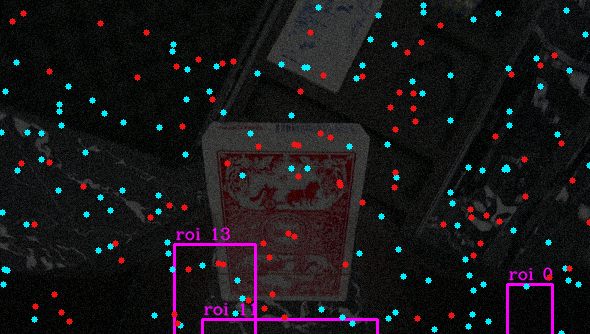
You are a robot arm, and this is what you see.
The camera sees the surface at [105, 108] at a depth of 229 millimetres.
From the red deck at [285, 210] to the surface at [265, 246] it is 22 millimetres.
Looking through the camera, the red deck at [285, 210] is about 128 millimetres away.
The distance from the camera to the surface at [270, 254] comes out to 138 millimetres.
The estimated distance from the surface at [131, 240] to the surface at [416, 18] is 361 millimetres.
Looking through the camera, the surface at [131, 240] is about 331 millimetres away.
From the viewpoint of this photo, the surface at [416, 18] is 258 millimetres away.
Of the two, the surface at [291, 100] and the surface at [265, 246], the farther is the surface at [291, 100].
